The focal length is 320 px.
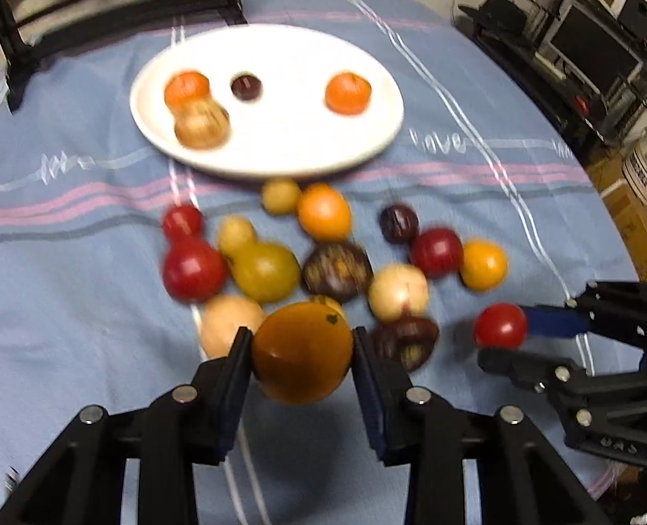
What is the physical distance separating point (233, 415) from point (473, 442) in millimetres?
65

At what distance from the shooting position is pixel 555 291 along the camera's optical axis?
0.243 m

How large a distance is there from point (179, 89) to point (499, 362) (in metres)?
0.306

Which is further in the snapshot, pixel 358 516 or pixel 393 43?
pixel 393 43

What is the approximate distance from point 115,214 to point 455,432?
24.1 cm

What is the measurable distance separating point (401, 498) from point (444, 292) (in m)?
0.149

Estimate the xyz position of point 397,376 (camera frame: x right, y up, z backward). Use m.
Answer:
(0.023, -0.035, -0.091)

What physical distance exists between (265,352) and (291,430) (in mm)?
95

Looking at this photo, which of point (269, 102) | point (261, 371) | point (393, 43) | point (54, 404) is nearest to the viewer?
point (261, 371)

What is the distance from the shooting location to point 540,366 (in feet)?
0.400

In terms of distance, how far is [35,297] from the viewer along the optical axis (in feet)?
0.524

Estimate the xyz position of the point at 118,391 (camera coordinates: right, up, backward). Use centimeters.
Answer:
(-12.2, -8.0, -15.2)

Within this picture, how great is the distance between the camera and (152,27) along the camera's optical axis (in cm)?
32.6

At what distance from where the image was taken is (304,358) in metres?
0.099

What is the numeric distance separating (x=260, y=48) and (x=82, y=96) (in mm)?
218

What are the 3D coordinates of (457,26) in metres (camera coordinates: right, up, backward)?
(0.619, 1.030, -1.034)

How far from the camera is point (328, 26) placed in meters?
0.371

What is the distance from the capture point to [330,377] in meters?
0.102

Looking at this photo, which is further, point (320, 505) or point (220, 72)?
point (220, 72)

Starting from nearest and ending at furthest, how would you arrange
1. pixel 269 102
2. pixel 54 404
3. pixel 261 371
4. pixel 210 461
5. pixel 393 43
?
pixel 210 461, pixel 261 371, pixel 54 404, pixel 269 102, pixel 393 43

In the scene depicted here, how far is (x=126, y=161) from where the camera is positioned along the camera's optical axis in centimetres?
22.3

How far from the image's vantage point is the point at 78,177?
0.202 meters

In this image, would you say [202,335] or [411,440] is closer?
[411,440]
